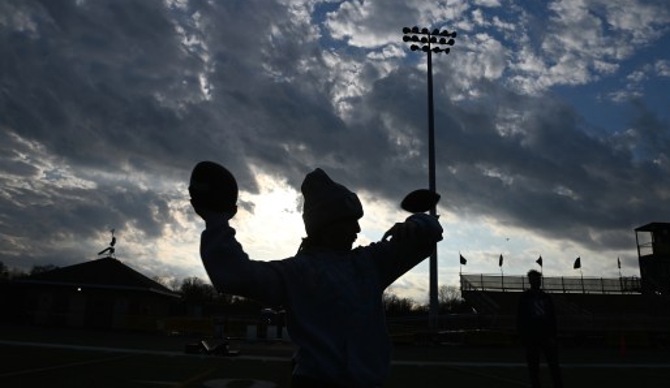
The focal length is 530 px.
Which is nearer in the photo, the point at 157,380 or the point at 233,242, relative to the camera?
the point at 233,242

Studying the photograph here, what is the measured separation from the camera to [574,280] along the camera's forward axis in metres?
45.0

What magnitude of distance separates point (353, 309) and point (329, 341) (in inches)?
7.3

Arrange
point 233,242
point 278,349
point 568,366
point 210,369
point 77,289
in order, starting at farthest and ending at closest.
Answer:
point 77,289 → point 278,349 → point 568,366 → point 210,369 → point 233,242

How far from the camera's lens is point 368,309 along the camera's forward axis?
2346 millimetres

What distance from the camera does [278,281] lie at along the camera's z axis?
2292mm

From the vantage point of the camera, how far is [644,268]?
149 feet

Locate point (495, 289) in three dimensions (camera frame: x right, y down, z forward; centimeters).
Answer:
(1269, 757, 4200)

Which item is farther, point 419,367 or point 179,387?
point 419,367

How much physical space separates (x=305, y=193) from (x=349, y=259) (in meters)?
0.42

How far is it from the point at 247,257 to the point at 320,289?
0.36 m

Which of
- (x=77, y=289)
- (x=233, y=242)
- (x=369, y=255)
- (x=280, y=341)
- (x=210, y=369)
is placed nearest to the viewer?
(x=233, y=242)

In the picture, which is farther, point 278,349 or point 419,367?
point 278,349

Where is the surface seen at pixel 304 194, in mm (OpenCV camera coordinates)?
(-159, 4, 2722)

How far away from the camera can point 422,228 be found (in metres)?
2.59

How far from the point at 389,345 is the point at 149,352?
15.2 metres

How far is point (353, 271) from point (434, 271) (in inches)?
887

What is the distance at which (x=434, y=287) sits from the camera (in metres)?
24.5

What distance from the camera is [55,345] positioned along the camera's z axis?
649 inches

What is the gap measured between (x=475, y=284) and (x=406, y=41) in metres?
21.5

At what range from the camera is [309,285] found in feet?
7.58

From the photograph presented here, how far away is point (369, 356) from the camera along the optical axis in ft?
7.40

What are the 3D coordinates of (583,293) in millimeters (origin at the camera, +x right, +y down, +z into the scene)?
(20588, 8275, 44355)
